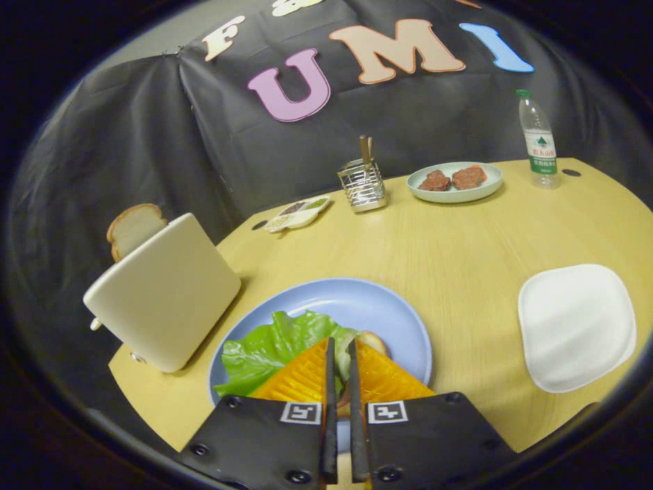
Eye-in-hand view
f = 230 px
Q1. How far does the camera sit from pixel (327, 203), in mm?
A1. 594 mm

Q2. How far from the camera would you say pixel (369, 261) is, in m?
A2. 0.317 m

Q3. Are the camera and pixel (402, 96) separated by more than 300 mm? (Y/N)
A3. Y

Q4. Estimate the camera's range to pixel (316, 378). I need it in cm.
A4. 9.3 cm

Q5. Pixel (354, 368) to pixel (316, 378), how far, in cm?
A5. 2.1 cm

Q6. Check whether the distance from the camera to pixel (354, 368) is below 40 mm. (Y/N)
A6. N

